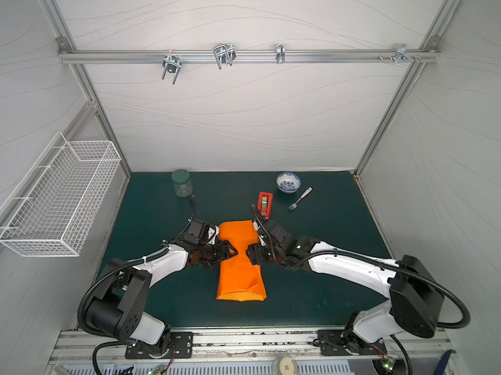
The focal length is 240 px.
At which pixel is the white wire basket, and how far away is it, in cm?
(53, 210), 70.0 cm
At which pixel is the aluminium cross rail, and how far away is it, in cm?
(388, 55), 81.9 cm
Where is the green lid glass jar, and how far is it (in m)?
(181, 180), 1.074 m
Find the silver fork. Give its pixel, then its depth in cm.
(293, 206), 111.5 cm
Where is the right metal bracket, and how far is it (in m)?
(402, 53), 0.786 m
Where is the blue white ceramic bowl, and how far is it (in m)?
(288, 182), 1.182 m
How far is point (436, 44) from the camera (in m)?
0.804
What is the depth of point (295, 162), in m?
1.237
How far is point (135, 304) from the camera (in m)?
0.440
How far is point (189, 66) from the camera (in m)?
0.874
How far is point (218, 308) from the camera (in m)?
0.827
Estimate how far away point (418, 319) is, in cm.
42.5
